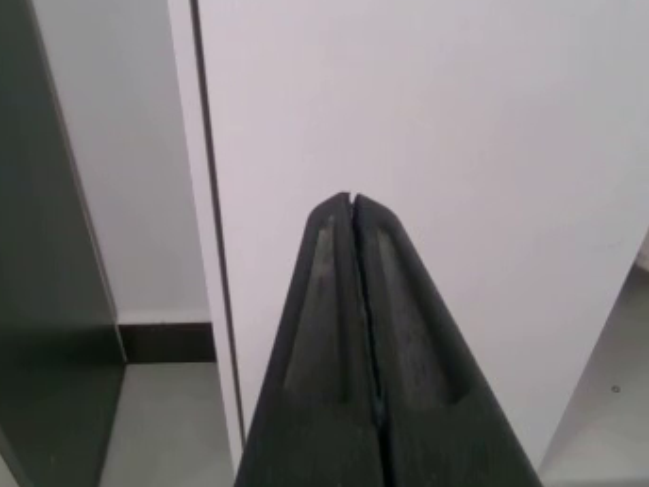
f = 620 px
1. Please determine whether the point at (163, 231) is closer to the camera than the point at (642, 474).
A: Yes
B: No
B
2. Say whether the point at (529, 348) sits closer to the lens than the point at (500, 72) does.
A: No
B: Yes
A
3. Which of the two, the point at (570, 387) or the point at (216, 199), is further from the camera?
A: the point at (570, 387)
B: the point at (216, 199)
A
